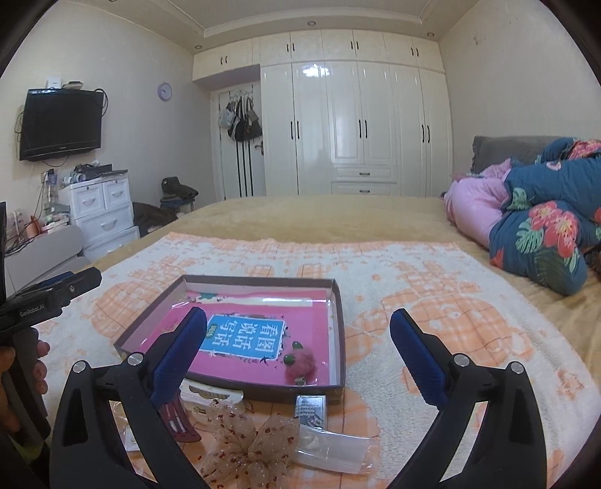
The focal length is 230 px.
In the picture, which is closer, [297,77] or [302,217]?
[302,217]

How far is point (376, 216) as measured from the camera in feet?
3.31

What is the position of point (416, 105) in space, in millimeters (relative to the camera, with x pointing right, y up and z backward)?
(1419, 1706, -2118)

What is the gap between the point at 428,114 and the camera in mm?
2129

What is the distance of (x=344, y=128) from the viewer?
2.39m

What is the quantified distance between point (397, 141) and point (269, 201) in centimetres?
183.1

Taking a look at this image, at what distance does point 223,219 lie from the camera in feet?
3.47

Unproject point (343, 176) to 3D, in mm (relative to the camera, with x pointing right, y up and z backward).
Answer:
(534, 831, -2580)

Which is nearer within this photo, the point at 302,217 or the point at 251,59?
the point at 302,217

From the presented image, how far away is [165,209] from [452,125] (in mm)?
3278

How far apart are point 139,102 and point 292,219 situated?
2139 millimetres

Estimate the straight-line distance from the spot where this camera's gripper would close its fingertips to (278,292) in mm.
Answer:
288

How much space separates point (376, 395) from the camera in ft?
0.68

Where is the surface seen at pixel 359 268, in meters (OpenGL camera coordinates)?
(0.135, -0.045, -0.496)

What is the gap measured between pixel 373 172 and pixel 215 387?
8.861ft

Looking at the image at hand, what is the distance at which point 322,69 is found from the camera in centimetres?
214.7

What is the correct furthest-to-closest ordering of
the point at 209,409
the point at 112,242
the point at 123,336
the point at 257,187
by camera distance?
the point at 257,187 → the point at 112,242 → the point at 123,336 → the point at 209,409

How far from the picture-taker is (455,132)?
205.0cm

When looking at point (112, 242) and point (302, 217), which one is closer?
point (302, 217)

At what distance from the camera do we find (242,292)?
42.0 centimetres

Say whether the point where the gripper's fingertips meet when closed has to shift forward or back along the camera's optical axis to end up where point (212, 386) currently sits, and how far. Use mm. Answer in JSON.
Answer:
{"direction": "forward", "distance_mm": 72}

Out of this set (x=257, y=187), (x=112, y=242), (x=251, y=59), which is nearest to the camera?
(x=112, y=242)

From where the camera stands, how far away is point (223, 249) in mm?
657

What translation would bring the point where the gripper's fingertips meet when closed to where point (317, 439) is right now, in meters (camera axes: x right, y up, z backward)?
(0.015, -0.122, -0.012)

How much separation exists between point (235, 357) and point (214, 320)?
93 millimetres

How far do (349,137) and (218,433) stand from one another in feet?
9.08

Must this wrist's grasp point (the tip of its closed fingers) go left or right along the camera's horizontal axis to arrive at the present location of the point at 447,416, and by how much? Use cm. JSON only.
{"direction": "right", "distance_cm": 4.1}
